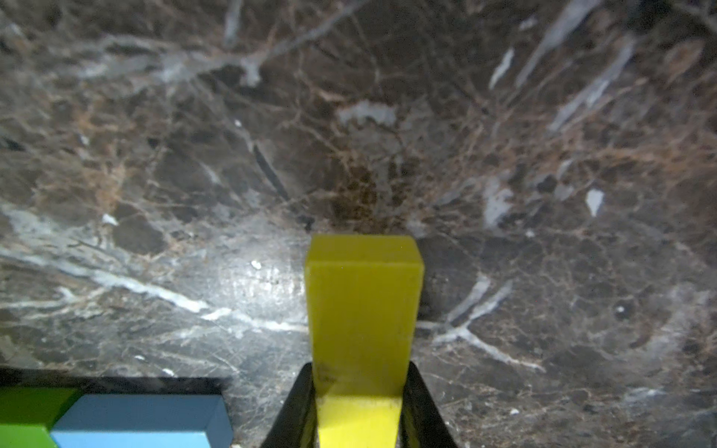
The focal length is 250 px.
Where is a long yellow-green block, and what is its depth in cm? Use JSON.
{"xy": [364, 273], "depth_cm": 6.3}
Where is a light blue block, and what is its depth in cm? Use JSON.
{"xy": [105, 420], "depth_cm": 10.1}
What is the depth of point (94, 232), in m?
0.081
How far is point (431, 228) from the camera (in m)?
0.082
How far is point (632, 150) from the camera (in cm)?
7.3
